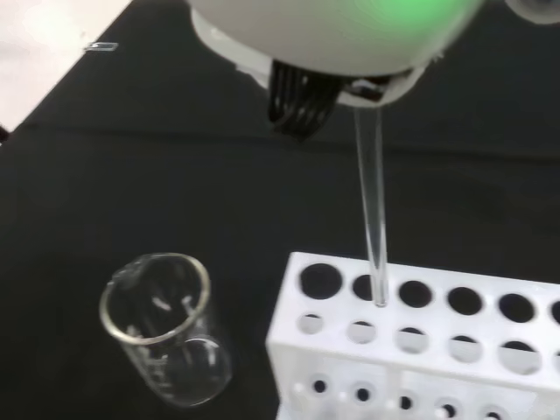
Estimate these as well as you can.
* **depth to the spot at pixel (114,254) (mm):** 491
* **the spot at pixel (213,183) camera depth (mm):** 545
* **the spot at pixel (266,192) depth from viewpoint (mm):** 527
* **distance the spot at pixel (418,190) to the spot at pixel (263,248) (mm):** 159
* **camera range gap the spot at pixel (263,248) over the spot at pixel (309,393) (mm):** 101
